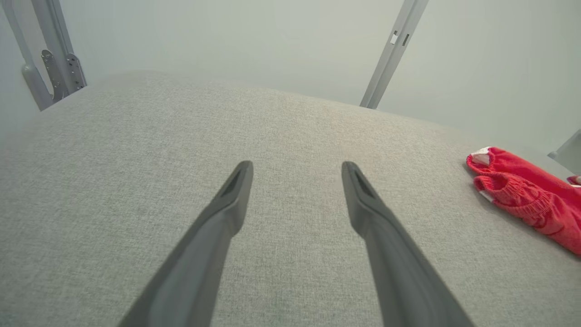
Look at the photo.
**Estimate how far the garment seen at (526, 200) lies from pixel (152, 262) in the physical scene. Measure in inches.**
Straight line: 15.7 inches.

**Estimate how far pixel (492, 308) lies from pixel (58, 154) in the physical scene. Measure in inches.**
Straight line: 17.4 inches.

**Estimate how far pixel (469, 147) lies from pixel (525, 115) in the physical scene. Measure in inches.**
Straight line: 30.3 inches.

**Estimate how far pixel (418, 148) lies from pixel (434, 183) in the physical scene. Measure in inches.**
Straight line: 3.3 inches.

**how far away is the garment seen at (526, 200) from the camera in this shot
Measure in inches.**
About 9.9 inches.

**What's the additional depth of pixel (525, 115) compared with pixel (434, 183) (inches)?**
That's about 22.1 inches.

